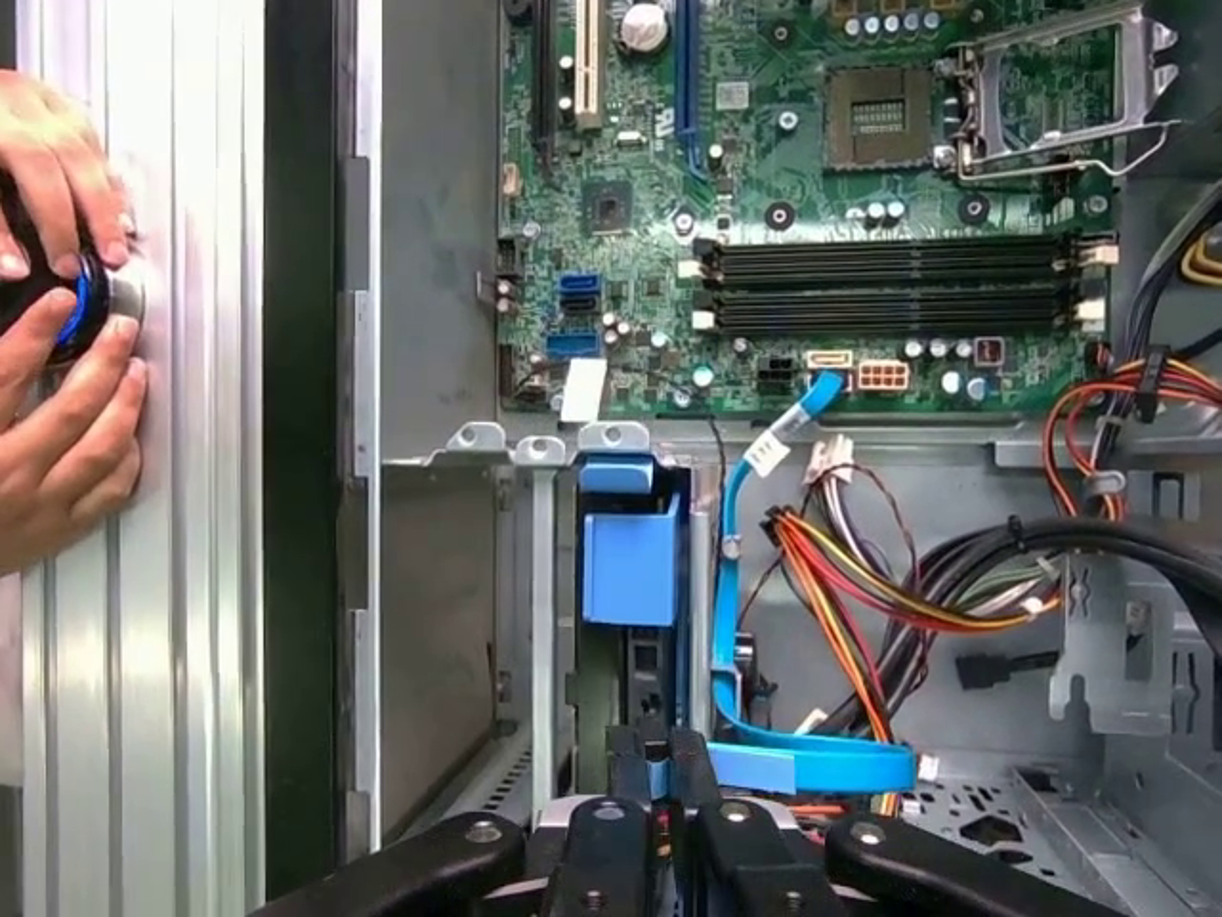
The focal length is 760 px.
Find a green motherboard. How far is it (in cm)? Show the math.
Position in the image: (753, 144)
Edges: (501, 209), (1112, 209)
Apparent span = 1112 - 501 = 611 px
Actual span: about 24.6 cm
Distance = focal length * actual span / apparent span = 760 * 24.6 / 611 = 30.6 cm
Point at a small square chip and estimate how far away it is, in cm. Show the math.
Position in the image: (881, 106)
Edges: (829, 118), (930, 118)
Apparent span = 930 - 829 = 101 px
Actual span: about 3.9 cm
Distance = focal length * actual span / apparent span = 760 * 3.9 / 101 = 29.3 cm
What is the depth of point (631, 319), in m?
0.32
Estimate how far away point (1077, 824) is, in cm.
27.5
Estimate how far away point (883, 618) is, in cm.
29.6
